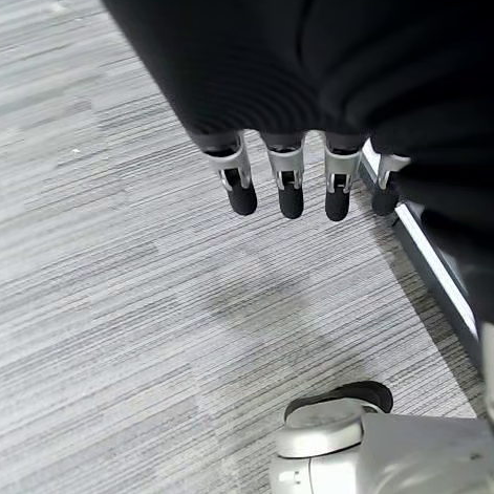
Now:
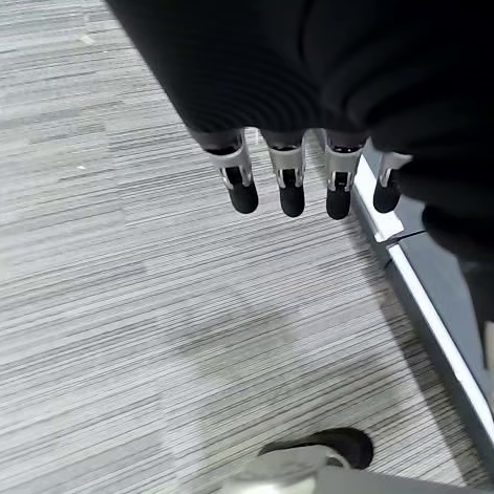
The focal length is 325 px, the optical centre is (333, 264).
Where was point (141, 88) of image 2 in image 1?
[121, 56]
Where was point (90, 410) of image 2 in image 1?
[128, 384]
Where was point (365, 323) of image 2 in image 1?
[376, 283]
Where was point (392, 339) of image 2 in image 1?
[404, 296]
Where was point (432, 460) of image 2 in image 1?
[449, 404]
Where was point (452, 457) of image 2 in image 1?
[468, 400]
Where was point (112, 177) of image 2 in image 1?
[108, 158]
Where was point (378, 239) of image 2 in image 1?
hidden
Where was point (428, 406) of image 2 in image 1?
[442, 356]
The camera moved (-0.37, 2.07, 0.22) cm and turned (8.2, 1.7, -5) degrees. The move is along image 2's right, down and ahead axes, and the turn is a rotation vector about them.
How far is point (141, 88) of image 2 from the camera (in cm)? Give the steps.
In image 1: (121, 56)
Lens distortion: small
With the camera's turn undone = (121, 56) rotated by (-8.2, -1.7, 5) degrees = (141, 97)
Parallax in y = 97 - 88 = 9 px, too small to triangulate
Depth by eye: about 87.0 cm
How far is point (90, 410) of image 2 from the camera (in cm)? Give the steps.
In image 1: (128, 384)
Lens distortion: small
With the camera's turn undone = (128, 384) rotated by (-8.2, -1.7, 5) degrees = (88, 422)
Parallax in y = 422 - 410 = 12 px
Pixels from centre = 422 - 264 = 158 px
Depth = (focal length * move down - pixels from centre * move ahead) / parallax = (325 * 2.07 - 158 * 0.22) / 12 = (672.75 - 34.76) / 12 = 637.99 / 12 = 53.2 cm
